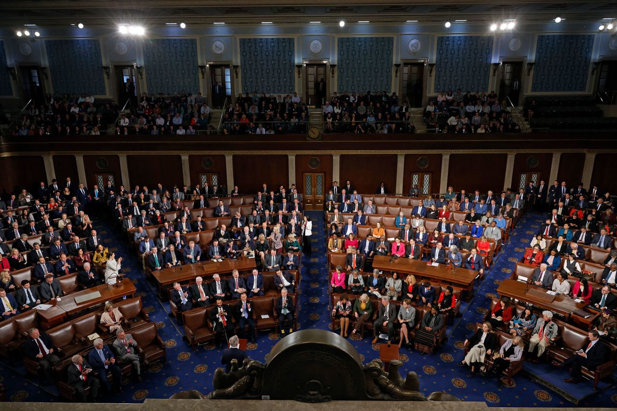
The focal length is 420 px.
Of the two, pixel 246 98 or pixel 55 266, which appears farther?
pixel 246 98

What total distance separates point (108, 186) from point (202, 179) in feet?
11.9

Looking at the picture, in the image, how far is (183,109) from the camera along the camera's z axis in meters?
18.8

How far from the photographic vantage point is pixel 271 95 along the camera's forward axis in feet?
66.5

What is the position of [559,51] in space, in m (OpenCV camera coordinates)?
(11.55, -7.07, 19.50)

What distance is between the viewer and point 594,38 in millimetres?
19312

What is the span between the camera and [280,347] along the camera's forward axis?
214 centimetres

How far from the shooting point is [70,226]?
40.1ft

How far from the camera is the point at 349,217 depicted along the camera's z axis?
1346 cm

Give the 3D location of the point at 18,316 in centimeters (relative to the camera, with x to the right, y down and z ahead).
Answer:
(-556, 213, 814)

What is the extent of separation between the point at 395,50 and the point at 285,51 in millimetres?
5127

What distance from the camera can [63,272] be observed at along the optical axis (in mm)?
10242

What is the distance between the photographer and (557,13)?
18.4m

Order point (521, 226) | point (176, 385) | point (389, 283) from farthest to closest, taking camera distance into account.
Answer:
point (521, 226)
point (389, 283)
point (176, 385)

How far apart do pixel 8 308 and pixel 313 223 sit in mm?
9549

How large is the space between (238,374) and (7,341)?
784 centimetres

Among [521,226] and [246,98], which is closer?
[521,226]

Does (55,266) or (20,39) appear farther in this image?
(20,39)

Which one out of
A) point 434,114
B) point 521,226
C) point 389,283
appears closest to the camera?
point 389,283

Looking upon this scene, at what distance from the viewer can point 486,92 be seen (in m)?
20.1

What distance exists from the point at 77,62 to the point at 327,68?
1181 cm

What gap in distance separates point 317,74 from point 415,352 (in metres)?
15.0

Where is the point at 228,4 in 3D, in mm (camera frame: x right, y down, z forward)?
(-2985, -7476, 15781)
